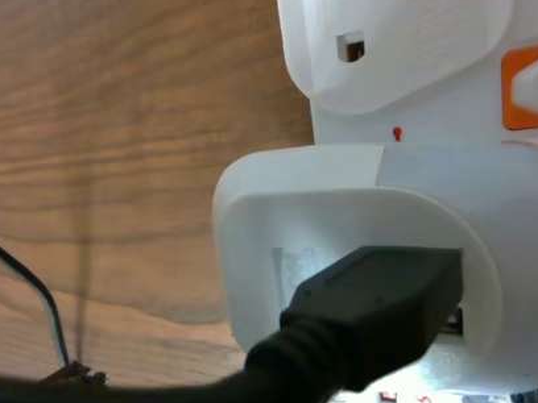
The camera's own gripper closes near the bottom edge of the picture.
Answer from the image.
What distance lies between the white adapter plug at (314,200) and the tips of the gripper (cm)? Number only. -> 4.6
